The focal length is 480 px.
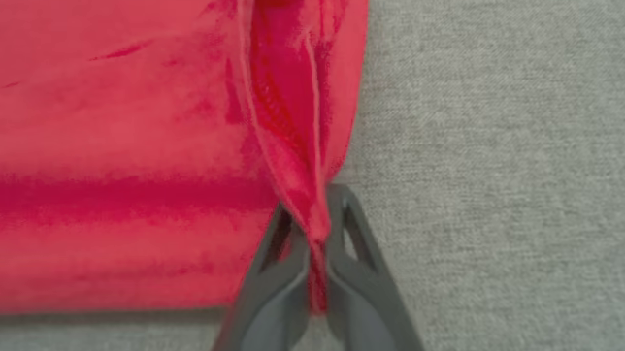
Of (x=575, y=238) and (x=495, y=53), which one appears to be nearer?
(x=575, y=238)

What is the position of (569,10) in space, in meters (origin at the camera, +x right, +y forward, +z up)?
(0.085, 0.157, 0.055)

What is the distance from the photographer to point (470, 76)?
0.14m

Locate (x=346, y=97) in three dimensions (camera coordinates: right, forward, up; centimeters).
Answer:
(1.0, 13.0, 2.1)

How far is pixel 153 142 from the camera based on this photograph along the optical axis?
0.12 m

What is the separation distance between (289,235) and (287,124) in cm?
3.4

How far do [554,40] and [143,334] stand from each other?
0.15m

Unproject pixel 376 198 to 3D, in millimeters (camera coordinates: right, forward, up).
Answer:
(16, 123, -6)

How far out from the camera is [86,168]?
118mm

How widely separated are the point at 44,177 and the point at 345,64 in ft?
0.28

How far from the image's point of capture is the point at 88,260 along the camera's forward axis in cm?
11.1

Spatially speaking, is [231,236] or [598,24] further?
[598,24]

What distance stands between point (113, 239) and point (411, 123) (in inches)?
3.31

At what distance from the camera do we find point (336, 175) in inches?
4.99

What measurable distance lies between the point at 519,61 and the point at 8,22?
0.560 ft

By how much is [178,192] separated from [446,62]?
8.9 centimetres

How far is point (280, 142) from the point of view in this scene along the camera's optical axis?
11.6 cm

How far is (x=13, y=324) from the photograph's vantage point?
11.4 cm

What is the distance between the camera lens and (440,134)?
0.13 m

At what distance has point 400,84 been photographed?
0.467 feet
